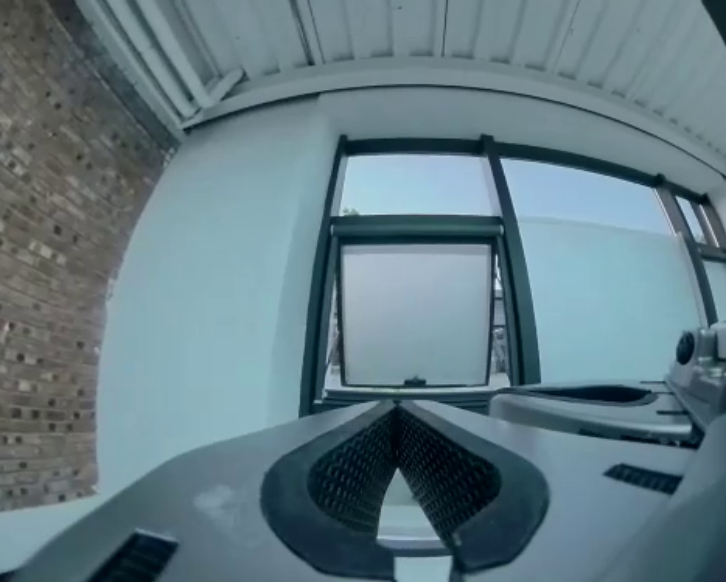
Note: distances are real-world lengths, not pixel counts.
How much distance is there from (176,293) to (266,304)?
1.516 feet

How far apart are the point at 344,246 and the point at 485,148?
1044 mm

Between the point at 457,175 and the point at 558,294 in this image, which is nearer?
the point at 558,294

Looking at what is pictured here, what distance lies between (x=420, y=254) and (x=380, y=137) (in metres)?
0.845

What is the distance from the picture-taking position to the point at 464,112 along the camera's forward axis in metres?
1.112

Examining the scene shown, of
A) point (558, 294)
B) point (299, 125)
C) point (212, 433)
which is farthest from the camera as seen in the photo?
point (299, 125)

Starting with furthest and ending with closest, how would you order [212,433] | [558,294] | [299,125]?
[299,125]
[558,294]
[212,433]

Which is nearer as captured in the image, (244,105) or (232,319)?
(232,319)

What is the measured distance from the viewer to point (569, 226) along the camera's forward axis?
1024mm

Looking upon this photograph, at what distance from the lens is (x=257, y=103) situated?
119.6 cm

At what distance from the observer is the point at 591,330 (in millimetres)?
836

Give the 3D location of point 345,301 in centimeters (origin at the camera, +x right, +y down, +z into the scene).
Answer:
(-9.2, 5.4, 125.4)

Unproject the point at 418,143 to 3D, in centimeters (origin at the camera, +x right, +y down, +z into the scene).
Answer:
(34.1, -94.8, 132.5)

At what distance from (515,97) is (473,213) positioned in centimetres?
79.5

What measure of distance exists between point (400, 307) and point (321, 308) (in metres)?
0.422

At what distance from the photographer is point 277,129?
1.099 m

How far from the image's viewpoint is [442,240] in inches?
42.32

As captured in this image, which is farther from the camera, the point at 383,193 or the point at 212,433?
the point at 383,193

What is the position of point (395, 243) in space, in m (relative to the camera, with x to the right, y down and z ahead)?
(0.158, -0.233, 1.121)

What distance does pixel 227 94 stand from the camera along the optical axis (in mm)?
1176

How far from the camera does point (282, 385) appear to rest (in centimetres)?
76.4

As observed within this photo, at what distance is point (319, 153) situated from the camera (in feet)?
3.529

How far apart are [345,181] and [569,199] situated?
1423 mm
